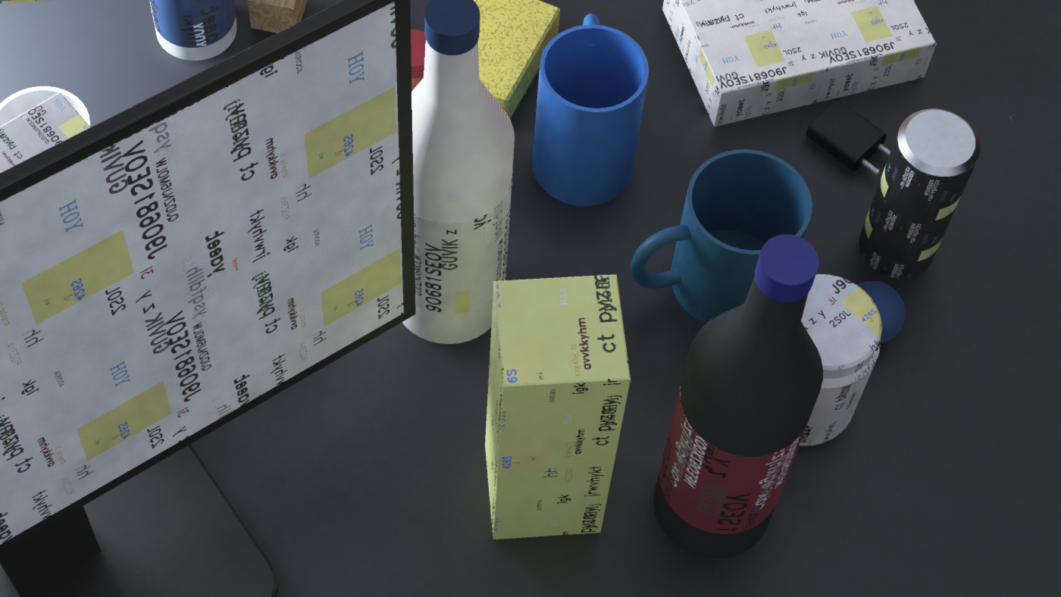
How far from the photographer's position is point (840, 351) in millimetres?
1133

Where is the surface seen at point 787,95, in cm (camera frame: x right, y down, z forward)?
(18.5, -14.6, 134.0)

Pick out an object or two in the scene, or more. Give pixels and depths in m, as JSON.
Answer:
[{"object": "can", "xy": [918, 192], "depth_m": 1.194}]

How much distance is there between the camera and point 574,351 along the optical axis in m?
1.007

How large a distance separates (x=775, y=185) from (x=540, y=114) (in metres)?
0.164

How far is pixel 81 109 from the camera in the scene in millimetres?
1236

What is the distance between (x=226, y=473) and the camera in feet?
3.907

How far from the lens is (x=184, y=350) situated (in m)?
1.004

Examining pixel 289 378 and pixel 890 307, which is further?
pixel 890 307

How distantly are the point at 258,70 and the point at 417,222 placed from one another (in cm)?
28.4

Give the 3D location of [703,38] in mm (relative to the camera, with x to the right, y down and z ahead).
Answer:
(124, -187, 1334)

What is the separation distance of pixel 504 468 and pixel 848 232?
356 mm

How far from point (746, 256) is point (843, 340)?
86mm

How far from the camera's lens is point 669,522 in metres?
1.166

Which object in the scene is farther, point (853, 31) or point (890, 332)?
point (853, 31)

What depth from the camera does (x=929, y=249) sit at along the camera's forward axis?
1.256 meters

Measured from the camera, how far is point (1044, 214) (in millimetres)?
1320
